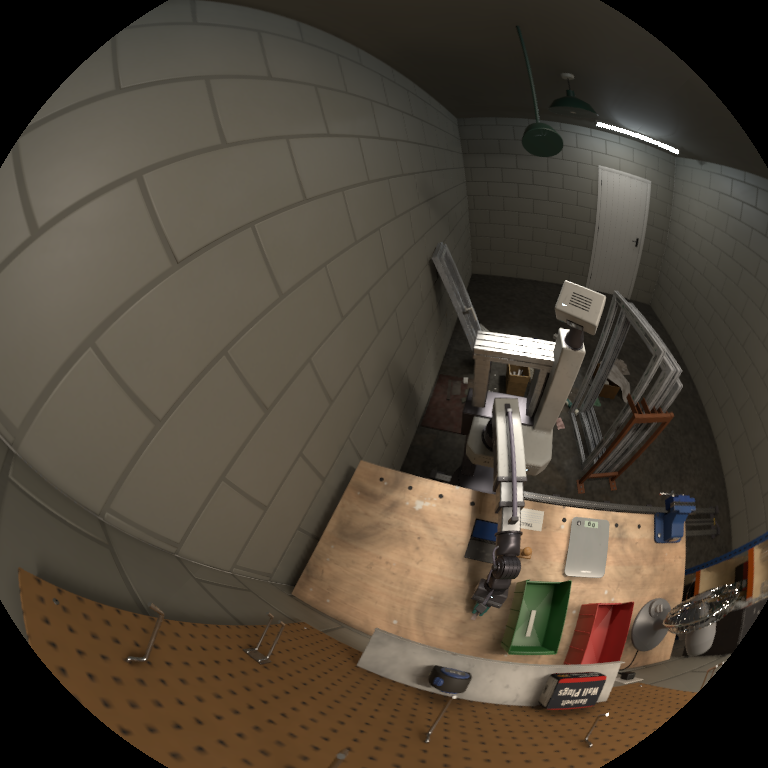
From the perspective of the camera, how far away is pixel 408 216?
1340 millimetres

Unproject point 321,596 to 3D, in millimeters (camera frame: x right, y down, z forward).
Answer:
(-215, 731, 691)

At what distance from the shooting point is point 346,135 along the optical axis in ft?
2.281

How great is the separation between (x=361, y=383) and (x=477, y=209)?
11.979ft

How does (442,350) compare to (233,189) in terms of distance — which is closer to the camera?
(233,189)

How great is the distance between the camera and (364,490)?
96.9 cm

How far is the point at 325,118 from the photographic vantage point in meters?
0.574

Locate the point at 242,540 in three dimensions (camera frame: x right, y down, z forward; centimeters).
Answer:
(-42.2, 46.7, 61.8)

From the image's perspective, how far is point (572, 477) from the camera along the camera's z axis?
1.550m

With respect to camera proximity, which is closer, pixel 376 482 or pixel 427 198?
pixel 376 482

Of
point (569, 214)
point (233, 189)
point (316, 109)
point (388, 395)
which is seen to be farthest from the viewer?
point (569, 214)

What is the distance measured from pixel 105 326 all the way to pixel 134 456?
0.827ft

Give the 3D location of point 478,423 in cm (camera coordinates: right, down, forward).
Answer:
(38.7, 16.2, 103.2)

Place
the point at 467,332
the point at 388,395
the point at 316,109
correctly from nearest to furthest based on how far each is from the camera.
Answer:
the point at 316,109
the point at 388,395
the point at 467,332

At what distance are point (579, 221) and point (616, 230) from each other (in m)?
0.638

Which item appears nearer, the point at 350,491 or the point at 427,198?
the point at 350,491

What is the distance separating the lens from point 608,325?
4.078 feet

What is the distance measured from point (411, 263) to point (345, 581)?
1.626 meters

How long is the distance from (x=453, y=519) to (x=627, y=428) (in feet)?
3.607

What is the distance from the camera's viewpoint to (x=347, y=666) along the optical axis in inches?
11.14

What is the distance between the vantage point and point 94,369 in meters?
0.257

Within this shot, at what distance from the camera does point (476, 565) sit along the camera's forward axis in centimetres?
69.0

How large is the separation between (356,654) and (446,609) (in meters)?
0.378
